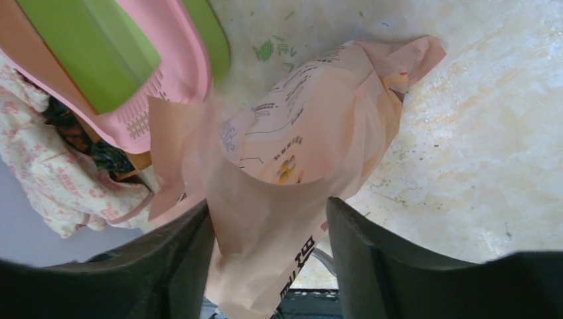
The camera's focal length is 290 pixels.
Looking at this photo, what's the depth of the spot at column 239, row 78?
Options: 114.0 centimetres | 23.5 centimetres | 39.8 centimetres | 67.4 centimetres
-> 39.8 centimetres
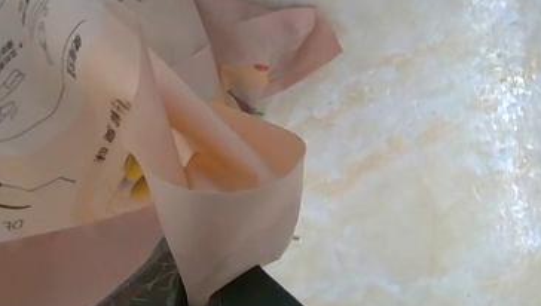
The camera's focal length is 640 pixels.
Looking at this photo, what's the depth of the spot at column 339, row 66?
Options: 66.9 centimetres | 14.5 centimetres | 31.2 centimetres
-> 31.2 centimetres
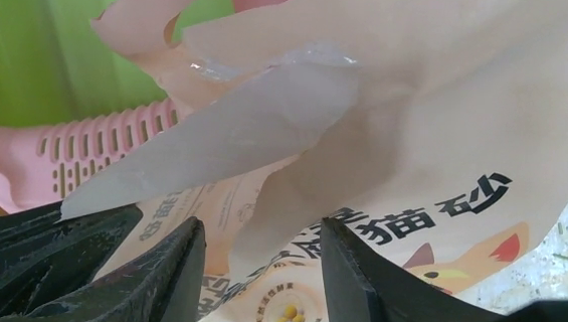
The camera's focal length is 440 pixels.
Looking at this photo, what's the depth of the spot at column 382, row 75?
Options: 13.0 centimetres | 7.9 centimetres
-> 13.0 centimetres
